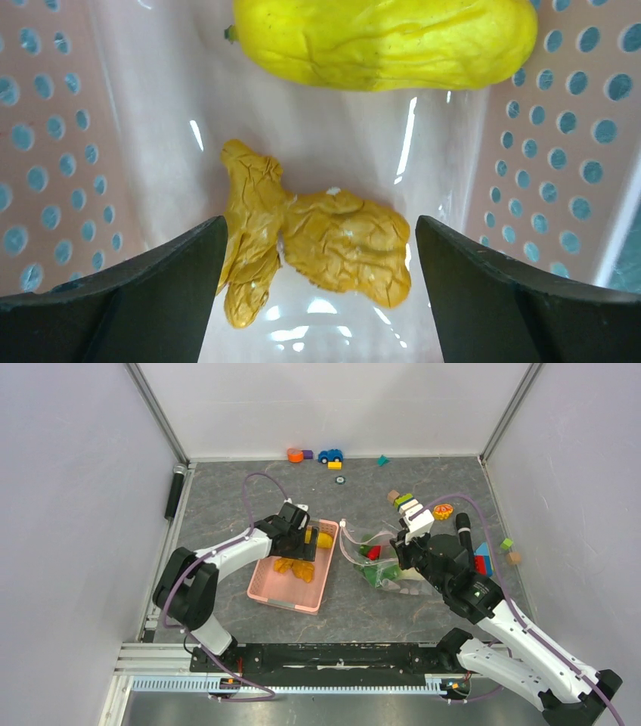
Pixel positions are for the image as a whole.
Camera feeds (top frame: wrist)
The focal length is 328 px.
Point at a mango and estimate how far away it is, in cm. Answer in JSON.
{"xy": [378, 38], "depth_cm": 11.5}
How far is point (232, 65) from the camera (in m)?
0.154
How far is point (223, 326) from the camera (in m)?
0.210
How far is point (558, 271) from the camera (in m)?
0.134
